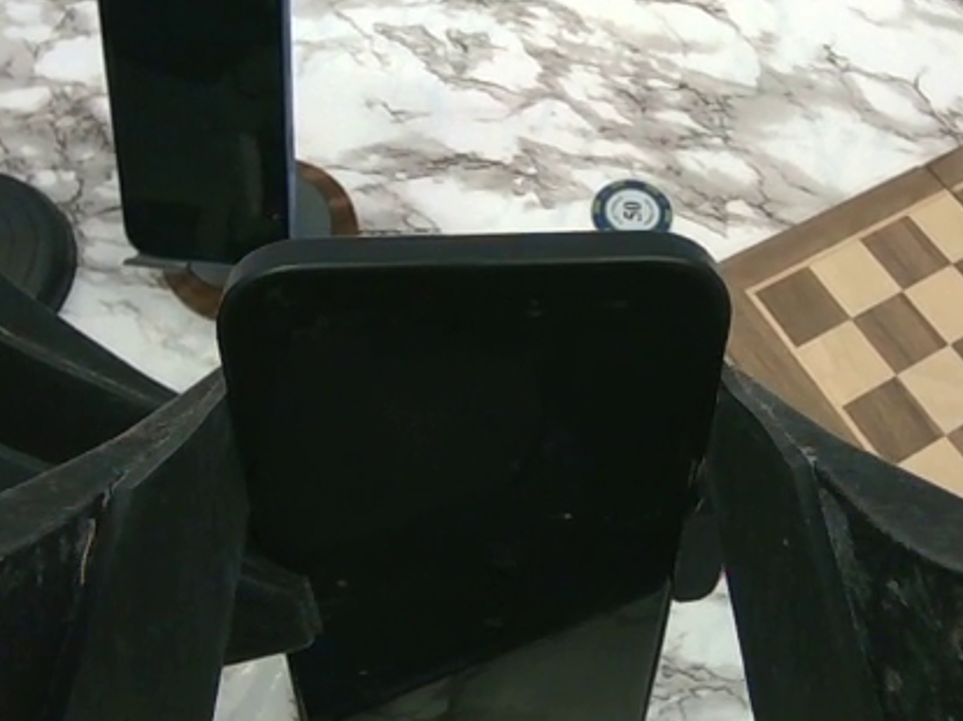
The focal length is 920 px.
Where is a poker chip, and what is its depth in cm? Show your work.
Pixel: (626, 205)
Edge pixels: (594, 205), (671, 205)
Apparent size = 671 - 594 = 77 px
Physical size ~ 3.8 cm
Distance = focal length * physical size / apparent size = 920 * 3.8 / 77 = 45.4 cm
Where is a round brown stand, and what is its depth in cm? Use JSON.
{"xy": [326, 212], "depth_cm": 44.0}
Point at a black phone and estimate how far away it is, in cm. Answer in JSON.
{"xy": [471, 417], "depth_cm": 13.3}
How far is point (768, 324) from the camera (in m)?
0.396
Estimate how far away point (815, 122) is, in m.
0.491
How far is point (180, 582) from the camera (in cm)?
11.0
